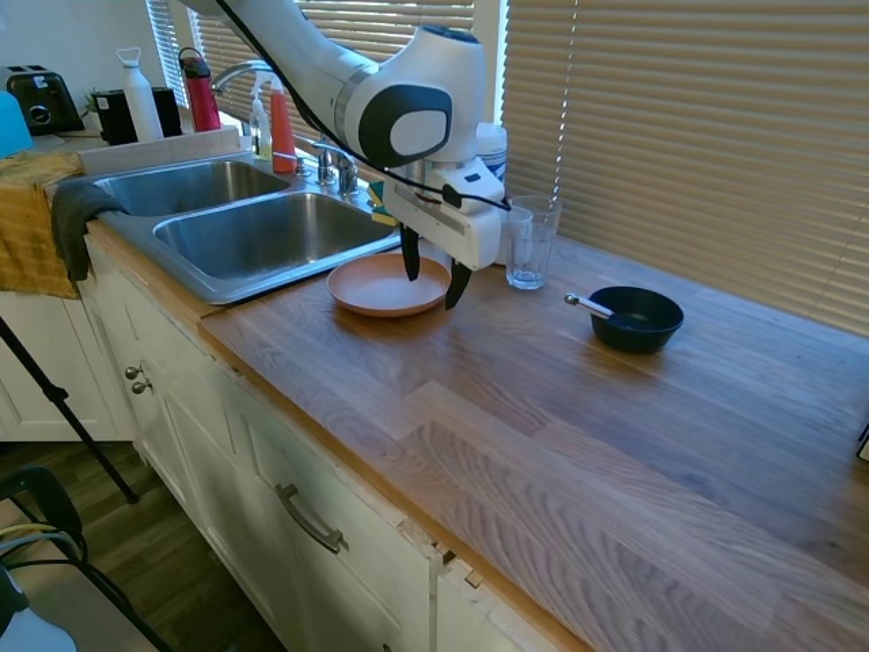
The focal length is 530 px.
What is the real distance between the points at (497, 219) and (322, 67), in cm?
25.2
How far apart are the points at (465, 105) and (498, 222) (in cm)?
13.7
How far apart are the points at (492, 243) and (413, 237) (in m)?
0.150
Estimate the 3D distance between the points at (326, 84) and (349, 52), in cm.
5.2
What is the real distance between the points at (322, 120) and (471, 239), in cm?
21.2
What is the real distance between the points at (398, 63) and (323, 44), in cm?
9.6
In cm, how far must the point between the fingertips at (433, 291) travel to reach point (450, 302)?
5.2
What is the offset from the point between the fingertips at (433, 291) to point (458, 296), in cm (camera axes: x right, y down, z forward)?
3.4, 1.0, -4.2
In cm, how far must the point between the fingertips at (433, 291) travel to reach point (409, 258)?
5.9
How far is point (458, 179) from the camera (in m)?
0.615
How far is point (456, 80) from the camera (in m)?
0.552
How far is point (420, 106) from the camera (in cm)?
52.0
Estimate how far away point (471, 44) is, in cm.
54.4
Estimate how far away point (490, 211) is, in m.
0.632
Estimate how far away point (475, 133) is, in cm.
61.3
